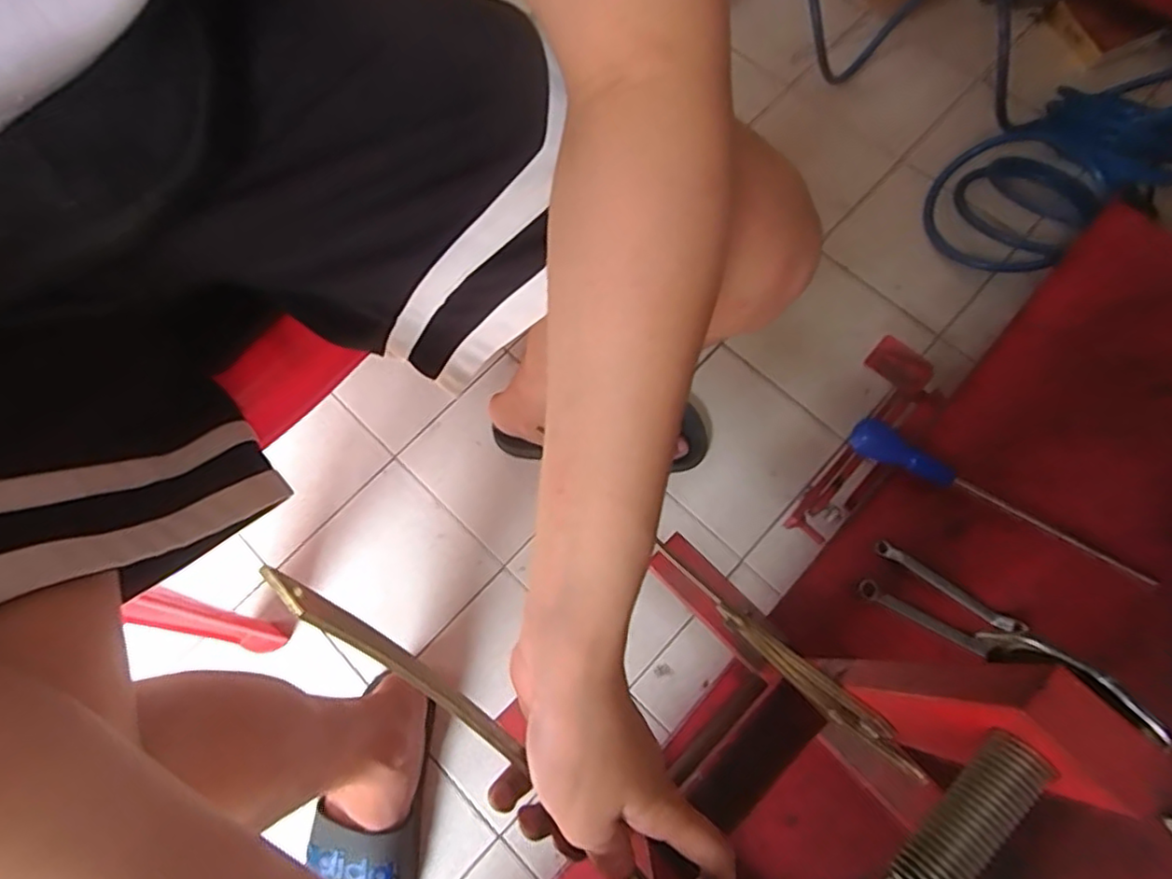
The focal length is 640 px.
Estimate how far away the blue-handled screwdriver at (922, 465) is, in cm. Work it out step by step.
Opposite edges: (852, 430), (1157, 581)
Physical size across the line of sight ≈ 30.4 cm
Apparent size = √((1157 - 852)² + (581 - 430)²) = 340 px
Depth = focal length × physical size / apparent size = 640 × 30.4 / 340 = 57.2 cm
